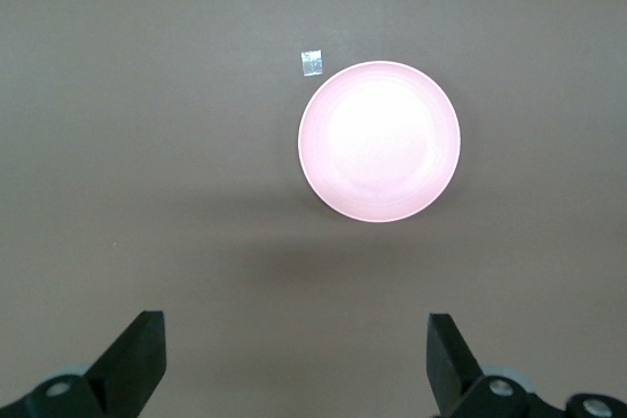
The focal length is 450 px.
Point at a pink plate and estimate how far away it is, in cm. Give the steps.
Location: (379, 127)
Opposite edges: (308, 177), (451, 105)
Apparent size = √((451 − 308)² + (177 − 105)²) = 160 px
Real size ≈ 19.6 cm
Depth = focal length × real size / apparent size = 450 × 19.6 / 160 = 55.1 cm
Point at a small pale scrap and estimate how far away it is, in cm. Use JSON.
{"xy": [311, 57], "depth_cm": 55.5}
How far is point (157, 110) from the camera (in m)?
0.563
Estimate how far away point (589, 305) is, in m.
0.589
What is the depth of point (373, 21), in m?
0.550
